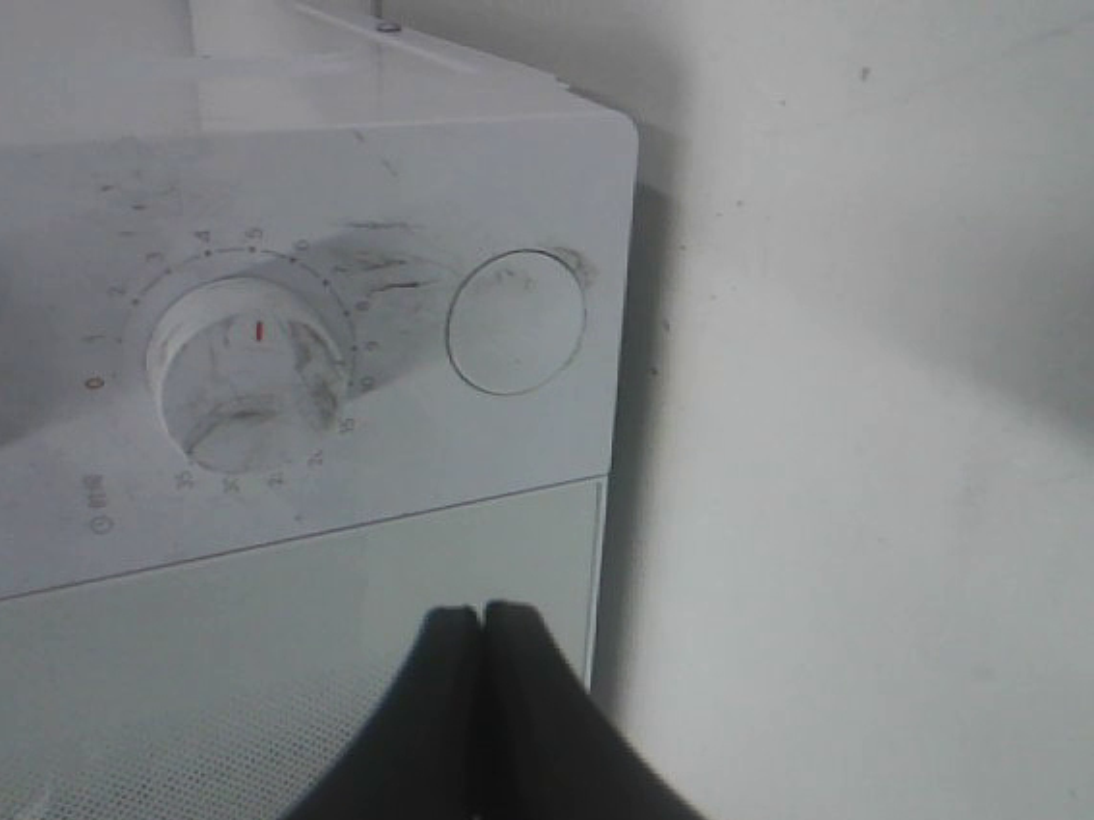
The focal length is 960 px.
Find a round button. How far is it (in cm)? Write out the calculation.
Location: (518, 313)
Opposite edges: (516, 253), (516, 392)
Apparent size = 392 - 253 = 139 px
Actual size ≈ 3.4 cm
Depth = focal length × actual size / apparent size = 960 × 3.4 / 139 = 23.5 cm
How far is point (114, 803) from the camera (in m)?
0.239
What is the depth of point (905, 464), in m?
0.181
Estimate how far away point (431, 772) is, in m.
0.079
